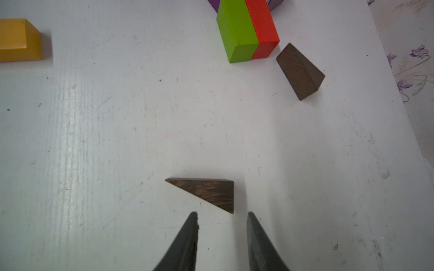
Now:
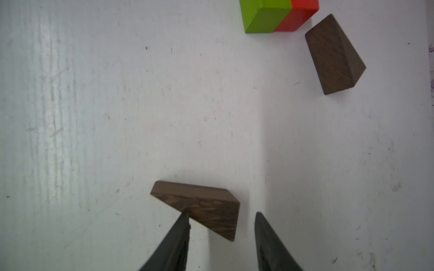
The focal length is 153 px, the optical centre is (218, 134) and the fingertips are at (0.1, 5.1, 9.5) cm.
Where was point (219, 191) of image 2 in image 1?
[219, 179]
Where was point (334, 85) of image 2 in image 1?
[304, 92]
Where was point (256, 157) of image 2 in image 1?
[248, 153]
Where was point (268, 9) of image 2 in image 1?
[242, 46]
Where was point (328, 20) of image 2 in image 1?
[289, 47]
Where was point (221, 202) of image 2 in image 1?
[218, 182]
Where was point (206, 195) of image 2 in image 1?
[207, 179]
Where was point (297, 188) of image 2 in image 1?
[288, 178]
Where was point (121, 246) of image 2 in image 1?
[144, 229]
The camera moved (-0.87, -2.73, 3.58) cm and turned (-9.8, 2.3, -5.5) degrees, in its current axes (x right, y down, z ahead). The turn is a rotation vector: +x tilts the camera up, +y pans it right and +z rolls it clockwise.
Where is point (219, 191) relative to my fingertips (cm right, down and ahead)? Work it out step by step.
Match in image 1: (219, 179)
Lens distortion: small
Corrected for the turn = (219, 179) rotated by (9.8, -2.3, 5.5) degrees = (210, 151)
Shift in y = 151 − 191 = -40 px
Pixels from centre = 151 − 134 = 17 px
Depth = (focal length × move down − pixels from centre × move ahead) / shift = (153 × (-2.73) − 17 × 3.58) / (-40) = (-417.69 − 60.86) / (-40) = -478.55 / (-40) = 12.0 cm
Right of the camera ≈ 0.1 cm
Down from the camera ≈ 4.2 cm
Offset = (right, down, depth) − fingertips = (0.1, 4.2, 12.0) − (0.1, 5.1, 9.5) = (0.0, -0.9, 2.5) cm
Between the fingers? no
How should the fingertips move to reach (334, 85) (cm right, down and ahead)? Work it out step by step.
Match in image 1: (304, 92)
Lens distortion: small
Corrected for the turn = (304, 92) rotated by (9.8, -2.3, 5.5) degrees = (306, 72)
Shift in x = 306 − 334 = -28 px
Pixels from centre = 306 − 218 = 88 px
Depth = (focal length × move right − pixels from centre × move ahead) / shift = (153 × (-0.87) − 88 × 3.58) / (-28) = (-133.11 − 315.04) / (-28) = -448.15 / (-28) = 16.0 cm
Right of the camera ≈ 12.2 cm
Down from the camera ≈ -4.8 cm
Offset = (right, down, depth) − fingertips = (12.2, -4.8, 16.0) − (0.1, 5.1, 9.5) = (12.1, -9.9, 6.5) cm
Between the fingers? no
